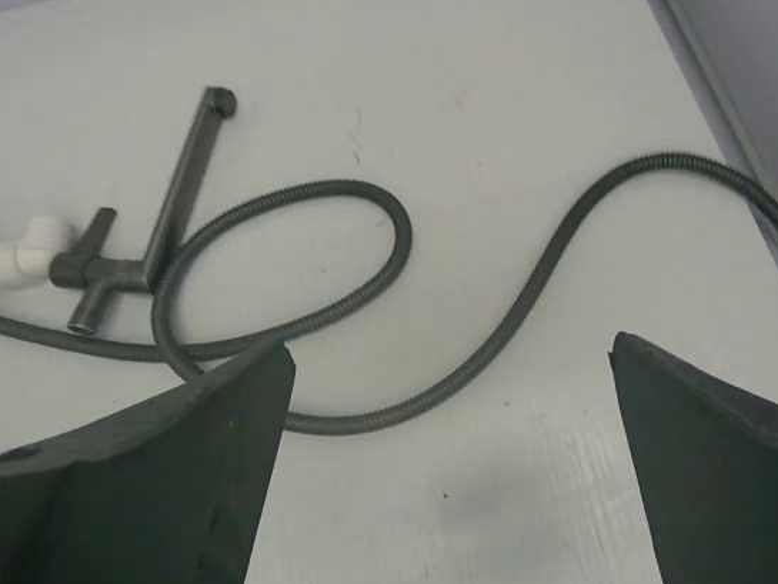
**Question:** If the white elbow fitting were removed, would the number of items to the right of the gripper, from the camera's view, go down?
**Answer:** No.

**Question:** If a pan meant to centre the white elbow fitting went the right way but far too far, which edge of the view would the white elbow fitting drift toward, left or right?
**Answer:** Right.

